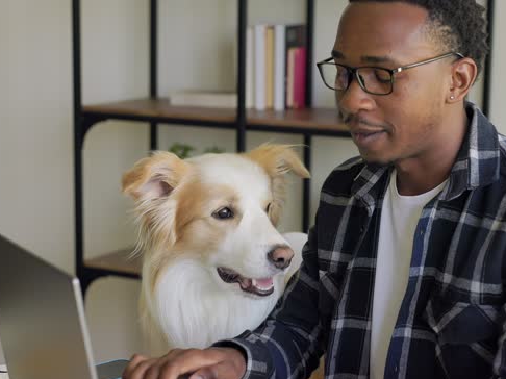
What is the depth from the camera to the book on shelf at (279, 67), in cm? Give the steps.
Edges: (280, 24), (279, 110)
Actual size across the line of sight ≈ 25.2 cm
Apparent size = √((280 - 279)² + (110 - 24)²) = 86 px
Focal length ≈ 1030 px
Distance = focal length × actual size / apparent size = 1030 × 25.2 / 86 = 301.8 cm
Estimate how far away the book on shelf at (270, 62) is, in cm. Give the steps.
Edges: (269, 25), (269, 109)
Actual size across the line of sight ≈ 24.4 cm
Apparent size = 109 - 25 = 84 px
Distance = focal length × actual size / apparent size = 1030 × 24.4 / 84 = 299.2 cm
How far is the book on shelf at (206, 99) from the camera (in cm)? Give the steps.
Edges: (168, 97), (236, 100)
Actual size across the line of sight ≈ 20.8 cm
Apparent size = √((236 - 168)² + (100 - 97)²) = 68 px
Distance = focal length × actual size / apparent size = 1030 × 20.8 / 68 = 315.1 cm
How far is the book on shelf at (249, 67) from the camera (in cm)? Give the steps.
Edges: (250, 25), (249, 109)
Actual size across the line of sight ≈ 24.3 cm
Apparent size = √((250 - 249)² + (109 - 25)²) = 84 px
Distance = focal length × actual size / apparent size = 1030 × 24.3 / 84 = 298.0 cm
